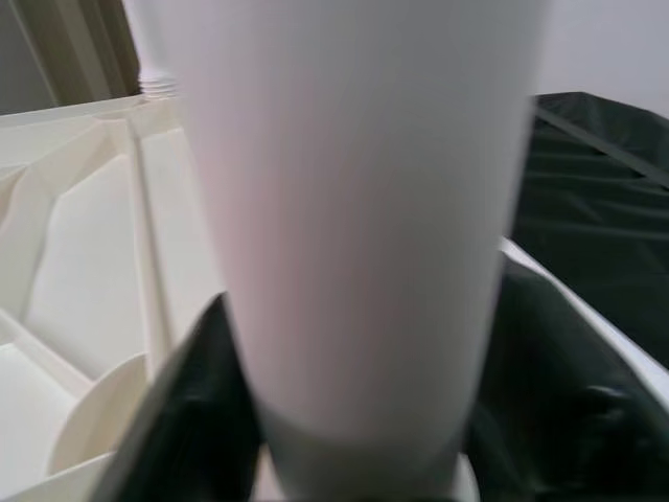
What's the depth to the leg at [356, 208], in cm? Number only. 5.5
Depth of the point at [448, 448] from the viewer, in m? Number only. 0.064
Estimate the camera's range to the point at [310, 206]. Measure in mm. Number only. 56
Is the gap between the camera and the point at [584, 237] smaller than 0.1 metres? no
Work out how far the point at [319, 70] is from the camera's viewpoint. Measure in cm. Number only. 4.9
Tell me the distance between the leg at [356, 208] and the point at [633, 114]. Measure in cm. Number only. 48.1
